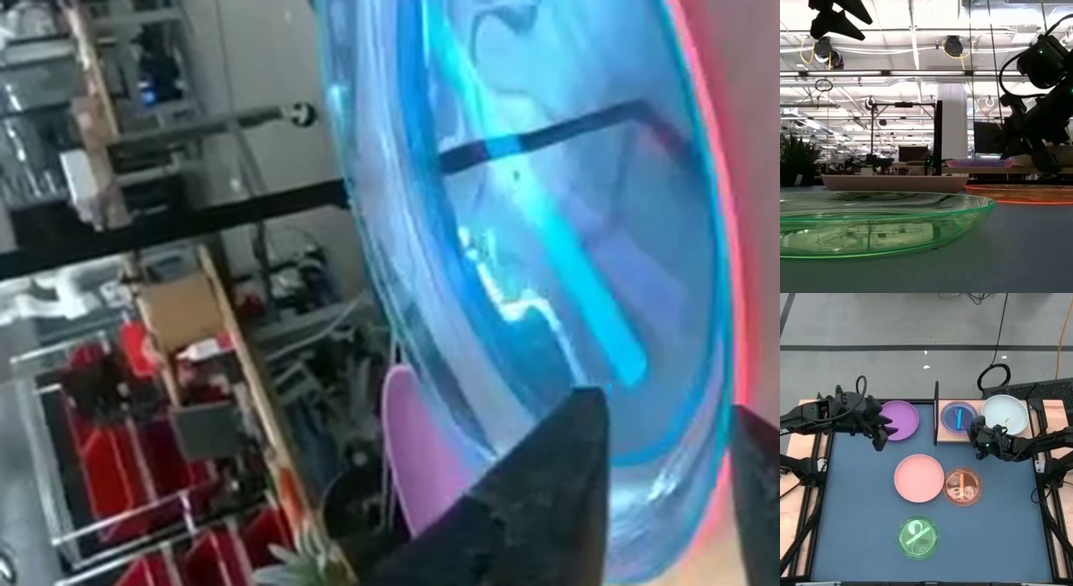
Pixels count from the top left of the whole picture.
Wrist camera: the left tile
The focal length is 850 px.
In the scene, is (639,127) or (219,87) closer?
(639,127)

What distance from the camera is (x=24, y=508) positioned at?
466.8 cm

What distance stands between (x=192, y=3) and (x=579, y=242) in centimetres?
508.1

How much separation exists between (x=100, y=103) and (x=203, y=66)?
26.87 inches

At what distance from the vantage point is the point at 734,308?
0.377 ft

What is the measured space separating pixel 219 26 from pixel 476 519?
193.75 inches

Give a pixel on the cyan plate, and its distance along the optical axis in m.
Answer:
[516, 190], 0.170 m

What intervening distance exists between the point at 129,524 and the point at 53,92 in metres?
2.198

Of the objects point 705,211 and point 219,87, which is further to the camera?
point 219,87

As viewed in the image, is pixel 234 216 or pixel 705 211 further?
pixel 234 216

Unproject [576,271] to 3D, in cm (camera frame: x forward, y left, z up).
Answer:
(15.8, -3.5, 0.4)

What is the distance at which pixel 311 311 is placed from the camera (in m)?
3.935

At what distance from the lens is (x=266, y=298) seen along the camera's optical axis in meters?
4.078

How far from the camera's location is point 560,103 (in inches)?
5.70

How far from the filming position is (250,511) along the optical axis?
401.8 cm

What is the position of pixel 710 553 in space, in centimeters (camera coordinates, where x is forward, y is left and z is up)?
(15.5, -6.0, -5.0)

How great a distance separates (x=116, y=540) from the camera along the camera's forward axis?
14.059 feet

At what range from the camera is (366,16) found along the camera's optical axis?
192mm
